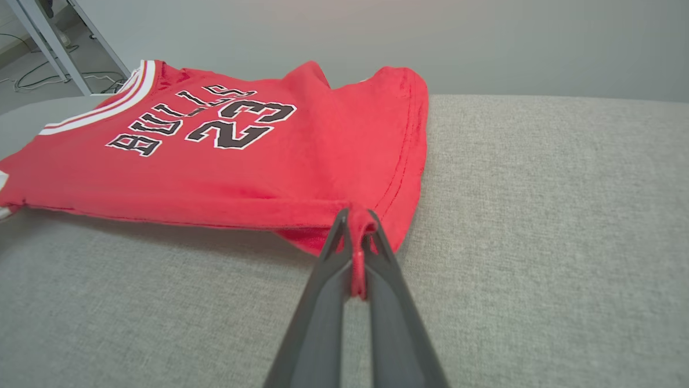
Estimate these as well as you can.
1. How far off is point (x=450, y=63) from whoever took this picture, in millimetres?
about 415 mm
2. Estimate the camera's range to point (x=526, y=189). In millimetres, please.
about 180 mm
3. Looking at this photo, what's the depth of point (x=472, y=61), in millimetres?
about 402 mm
